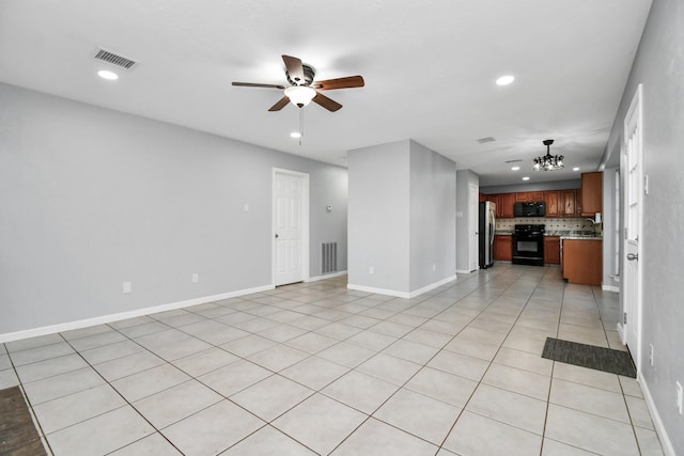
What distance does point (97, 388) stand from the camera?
2248mm

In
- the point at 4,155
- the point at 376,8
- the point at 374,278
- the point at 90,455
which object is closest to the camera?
the point at 90,455

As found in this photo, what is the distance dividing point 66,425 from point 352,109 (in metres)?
3.68

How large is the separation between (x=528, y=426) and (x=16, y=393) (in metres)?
3.42

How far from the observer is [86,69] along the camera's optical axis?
9.30 ft

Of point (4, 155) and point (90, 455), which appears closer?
point (90, 455)

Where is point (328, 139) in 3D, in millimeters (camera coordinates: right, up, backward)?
(-218, 1446, -4996)

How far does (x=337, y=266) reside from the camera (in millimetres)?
7105

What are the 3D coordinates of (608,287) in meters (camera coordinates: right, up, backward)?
(4.84, -1.09, -5.56)

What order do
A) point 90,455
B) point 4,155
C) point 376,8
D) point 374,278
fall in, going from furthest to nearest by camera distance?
point 374,278, point 4,155, point 376,8, point 90,455

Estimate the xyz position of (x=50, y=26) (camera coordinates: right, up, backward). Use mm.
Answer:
(-2108, 1462, -2219)

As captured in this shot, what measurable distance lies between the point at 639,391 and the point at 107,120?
5.78m

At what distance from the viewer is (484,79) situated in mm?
2979

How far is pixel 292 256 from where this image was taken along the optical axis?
20.2ft

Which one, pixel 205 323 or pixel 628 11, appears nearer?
pixel 628 11

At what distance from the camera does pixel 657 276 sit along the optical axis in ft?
5.89

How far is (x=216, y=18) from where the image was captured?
2119mm

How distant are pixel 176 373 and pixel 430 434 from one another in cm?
197

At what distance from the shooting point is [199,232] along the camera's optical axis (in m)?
4.61

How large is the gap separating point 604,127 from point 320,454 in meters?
5.47

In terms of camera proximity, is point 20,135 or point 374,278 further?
point 374,278

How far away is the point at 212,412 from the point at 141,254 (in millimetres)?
2850

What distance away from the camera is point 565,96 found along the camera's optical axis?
11.1ft
